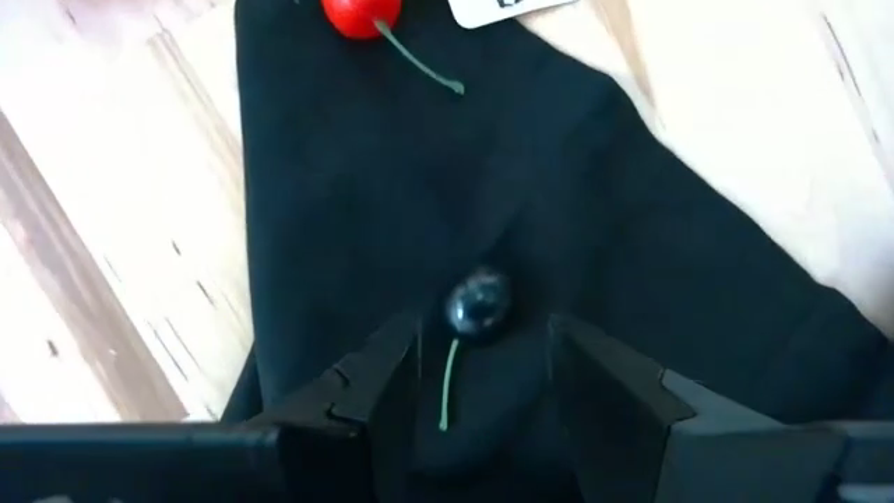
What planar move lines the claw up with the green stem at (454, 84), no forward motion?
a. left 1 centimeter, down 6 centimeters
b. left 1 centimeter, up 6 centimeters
b. left 1 centimeter, up 6 centimeters
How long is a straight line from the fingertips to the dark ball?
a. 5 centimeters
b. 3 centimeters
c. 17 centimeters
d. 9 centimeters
b. 3 centimeters
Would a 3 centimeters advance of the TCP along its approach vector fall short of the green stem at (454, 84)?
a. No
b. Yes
b. Yes
